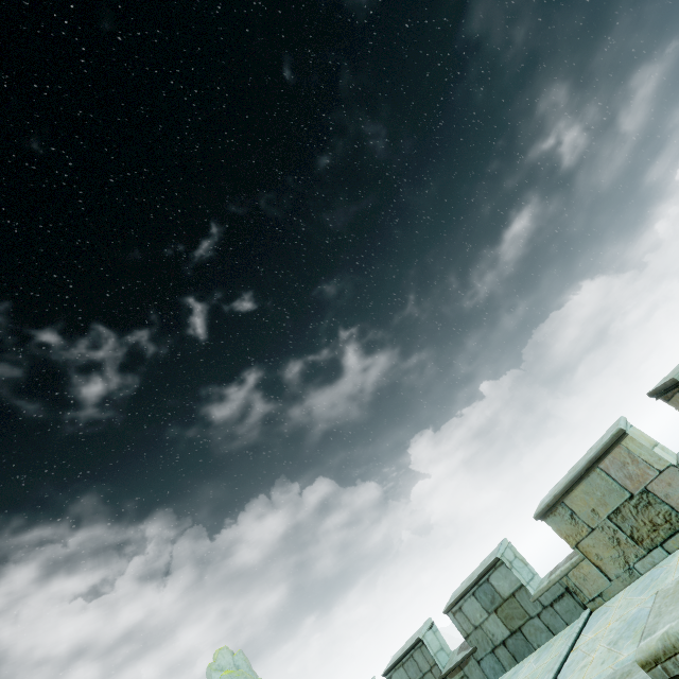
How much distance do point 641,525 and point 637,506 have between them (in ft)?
0.92

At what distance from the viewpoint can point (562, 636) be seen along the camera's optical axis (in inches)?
227

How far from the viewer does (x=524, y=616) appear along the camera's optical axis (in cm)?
655

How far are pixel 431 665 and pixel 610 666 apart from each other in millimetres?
6366

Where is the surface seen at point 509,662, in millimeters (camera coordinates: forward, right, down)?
(6781, 3401, 6453)

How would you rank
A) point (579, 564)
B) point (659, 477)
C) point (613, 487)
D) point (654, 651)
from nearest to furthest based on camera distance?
point (654, 651)
point (659, 477)
point (613, 487)
point (579, 564)

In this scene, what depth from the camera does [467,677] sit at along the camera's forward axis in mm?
7512

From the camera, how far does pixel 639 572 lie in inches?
207

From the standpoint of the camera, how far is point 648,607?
4113 millimetres

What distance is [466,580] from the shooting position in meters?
7.93

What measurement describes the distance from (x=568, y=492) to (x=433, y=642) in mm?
5720

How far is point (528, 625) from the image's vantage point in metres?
6.50

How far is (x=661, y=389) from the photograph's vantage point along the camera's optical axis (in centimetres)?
556

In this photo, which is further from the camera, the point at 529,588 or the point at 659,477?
the point at 529,588

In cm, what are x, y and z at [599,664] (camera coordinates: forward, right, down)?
(390, 300, 374)

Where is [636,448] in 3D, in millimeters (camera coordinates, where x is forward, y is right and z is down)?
(5281, 4613, 1692)

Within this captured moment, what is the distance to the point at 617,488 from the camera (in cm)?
546

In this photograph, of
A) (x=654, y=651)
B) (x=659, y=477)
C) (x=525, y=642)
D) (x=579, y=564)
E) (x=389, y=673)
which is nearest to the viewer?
(x=654, y=651)

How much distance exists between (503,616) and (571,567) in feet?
6.60

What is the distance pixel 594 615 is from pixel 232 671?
49530mm

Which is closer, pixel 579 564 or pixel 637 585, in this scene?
pixel 637 585

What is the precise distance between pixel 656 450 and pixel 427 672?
7.68m

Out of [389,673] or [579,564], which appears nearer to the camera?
[579,564]
